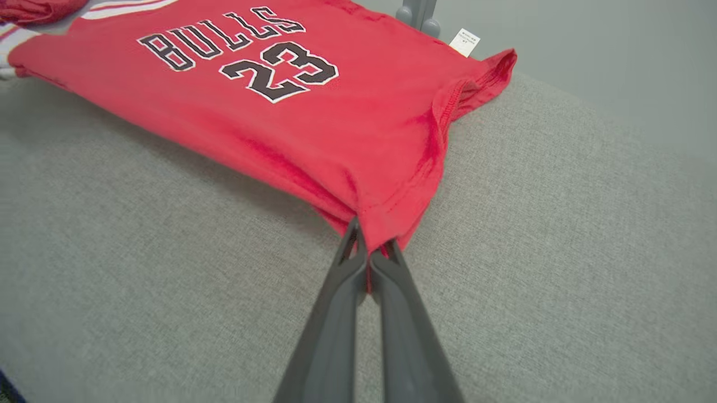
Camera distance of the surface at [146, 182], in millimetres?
210
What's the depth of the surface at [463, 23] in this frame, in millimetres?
562
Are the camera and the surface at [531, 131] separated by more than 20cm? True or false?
true
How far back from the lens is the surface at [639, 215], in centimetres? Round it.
23
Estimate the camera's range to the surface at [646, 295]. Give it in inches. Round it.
8
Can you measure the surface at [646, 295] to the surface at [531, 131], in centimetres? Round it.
16
